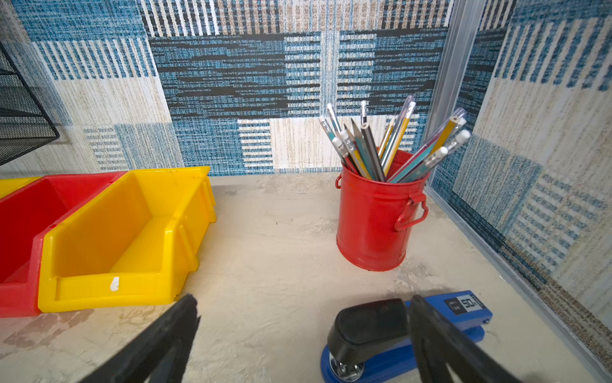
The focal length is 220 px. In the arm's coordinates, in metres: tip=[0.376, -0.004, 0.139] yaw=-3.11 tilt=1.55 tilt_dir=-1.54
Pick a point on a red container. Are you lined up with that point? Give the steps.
Red container: pixel (379, 206)
Where the gripper would land if lowered vertically: below the image
Gap right in the image ≈ 0.081 m
Gap up in the image ≈ 0.125 m
Image right, in the arm's axes = (cos(yaw), sin(yaw)) = (cos(-3.11), sin(-3.11)) = (-1.000, -0.032)
Image up, in the arm's axes = (-sin(yaw), cos(yaw)) = (0.032, -1.000)
Move = gap right × image right + gap up × image up = 0.081 × (-1.000, -0.032) + 0.125 × (0.032, -1.000) = (-0.077, -0.128) m
Target = tip + move = (0.376, -0.004) + (-0.077, -0.128) = (0.299, -0.132) m
Length of the move = √((-0.077)² + (-0.128)²) = 0.149 m
Lined up (within 0.02 m)? 0.149 ≥ 0.02, so no
